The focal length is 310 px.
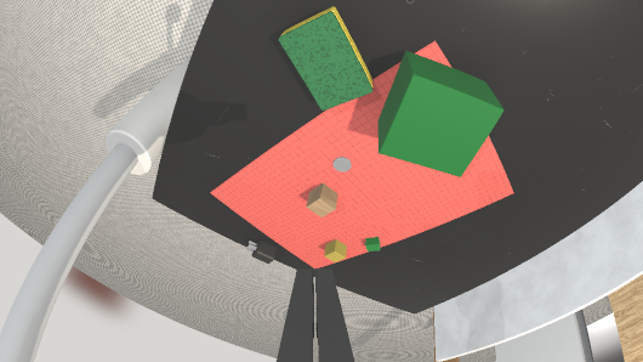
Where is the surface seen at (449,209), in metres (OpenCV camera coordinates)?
(0.186, 0.042, 0.418)

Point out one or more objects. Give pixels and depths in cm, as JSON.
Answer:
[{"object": "sponge", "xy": [326, 58], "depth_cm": 26.5}, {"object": "coin", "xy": [342, 164], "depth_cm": 38.5}, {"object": "plug", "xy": [262, 250], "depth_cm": 52.0}, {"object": "block", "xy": [322, 201], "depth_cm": 39.8}, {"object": "box", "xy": [436, 116], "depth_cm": 25.4}, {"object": "cube", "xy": [335, 250], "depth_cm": 48.5}]

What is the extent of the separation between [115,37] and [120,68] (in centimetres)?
15.7

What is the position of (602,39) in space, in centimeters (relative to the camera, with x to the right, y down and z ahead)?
(30.8, -15.3, 20.8)

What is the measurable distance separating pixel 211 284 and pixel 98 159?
1.493 meters

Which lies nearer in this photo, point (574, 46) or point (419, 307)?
point (574, 46)

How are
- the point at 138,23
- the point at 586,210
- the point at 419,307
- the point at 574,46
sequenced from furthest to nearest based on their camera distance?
the point at 138,23 → the point at 419,307 → the point at 586,210 → the point at 574,46

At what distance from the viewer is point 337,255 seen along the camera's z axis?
490mm

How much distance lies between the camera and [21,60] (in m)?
1.079

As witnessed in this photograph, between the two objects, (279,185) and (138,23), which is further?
(138,23)

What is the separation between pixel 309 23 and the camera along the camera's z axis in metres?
0.243

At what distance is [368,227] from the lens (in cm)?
47.0

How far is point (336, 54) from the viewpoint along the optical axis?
260 millimetres

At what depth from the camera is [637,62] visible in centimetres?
20.7

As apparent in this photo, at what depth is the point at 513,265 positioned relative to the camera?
19.88 inches

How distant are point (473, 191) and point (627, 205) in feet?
1.305

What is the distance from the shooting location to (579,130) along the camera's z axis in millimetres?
291

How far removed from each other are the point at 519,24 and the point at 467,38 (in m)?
0.059
